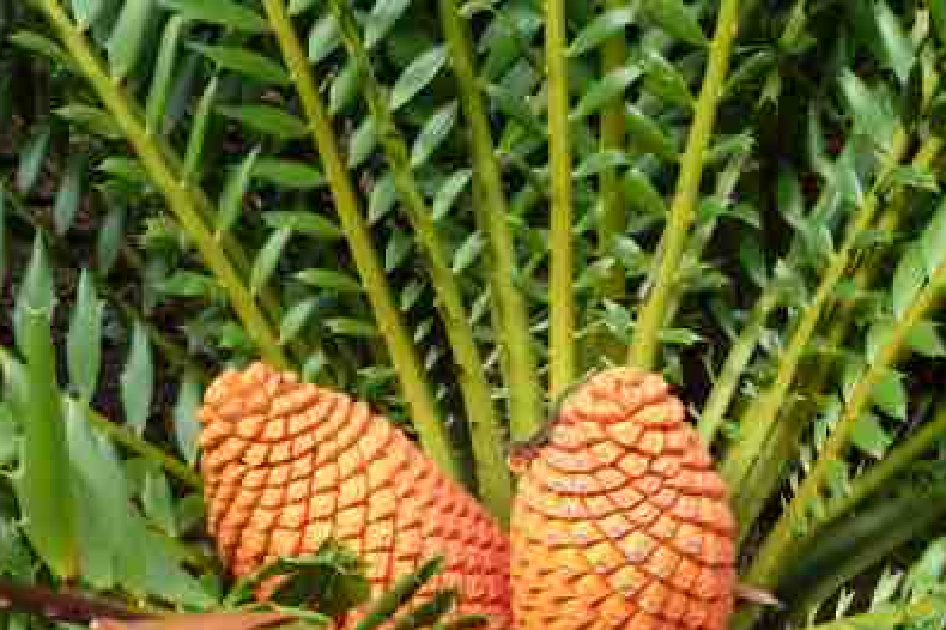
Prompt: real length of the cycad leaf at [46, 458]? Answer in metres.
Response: 0.18

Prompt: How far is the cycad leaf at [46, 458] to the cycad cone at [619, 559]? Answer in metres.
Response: 0.67

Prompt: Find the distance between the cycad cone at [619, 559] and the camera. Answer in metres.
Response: 2.13

